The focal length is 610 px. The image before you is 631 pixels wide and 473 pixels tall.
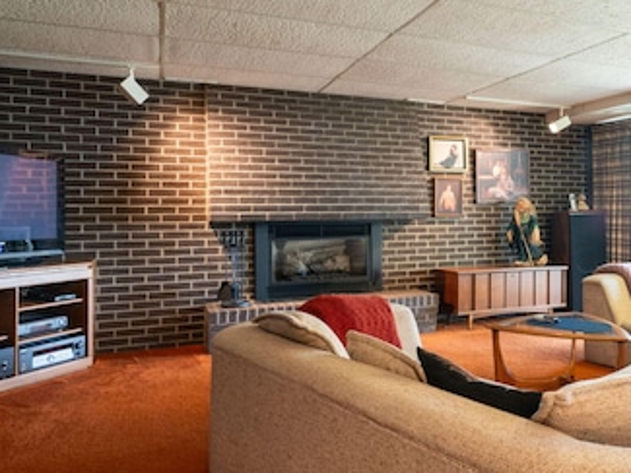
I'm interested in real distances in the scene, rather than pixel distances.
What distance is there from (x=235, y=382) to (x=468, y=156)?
4778mm

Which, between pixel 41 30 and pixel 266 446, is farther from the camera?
pixel 41 30

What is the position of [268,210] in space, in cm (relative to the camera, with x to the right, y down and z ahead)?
(-38, -22, 556)

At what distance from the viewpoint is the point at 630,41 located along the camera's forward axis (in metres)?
3.76

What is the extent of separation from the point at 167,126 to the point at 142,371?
2014 mm

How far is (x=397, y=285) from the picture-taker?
605 centimetres

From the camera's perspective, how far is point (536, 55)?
4.16 metres

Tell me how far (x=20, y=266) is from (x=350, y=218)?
264cm

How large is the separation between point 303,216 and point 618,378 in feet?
15.1

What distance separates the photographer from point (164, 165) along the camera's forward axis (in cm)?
533

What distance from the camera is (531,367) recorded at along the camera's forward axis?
4.13 m

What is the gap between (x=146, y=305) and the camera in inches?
208

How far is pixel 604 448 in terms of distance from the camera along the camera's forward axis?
3.18 feet

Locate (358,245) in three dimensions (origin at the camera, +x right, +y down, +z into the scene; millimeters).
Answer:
(429, 91, 5905)

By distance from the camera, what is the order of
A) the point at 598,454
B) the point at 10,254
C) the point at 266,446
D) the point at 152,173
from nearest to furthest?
the point at 598,454, the point at 266,446, the point at 10,254, the point at 152,173

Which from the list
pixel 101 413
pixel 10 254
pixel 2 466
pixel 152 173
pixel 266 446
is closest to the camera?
pixel 266 446

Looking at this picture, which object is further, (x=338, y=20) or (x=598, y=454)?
(x=338, y=20)

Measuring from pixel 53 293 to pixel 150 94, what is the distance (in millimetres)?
1749

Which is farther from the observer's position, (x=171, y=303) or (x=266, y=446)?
(x=171, y=303)

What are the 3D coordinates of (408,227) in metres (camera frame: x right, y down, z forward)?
(0.95, -0.08, 6.10)

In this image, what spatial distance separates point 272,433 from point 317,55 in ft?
10.3

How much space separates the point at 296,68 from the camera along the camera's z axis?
4.79 meters

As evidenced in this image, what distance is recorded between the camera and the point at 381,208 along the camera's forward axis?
19.4 feet
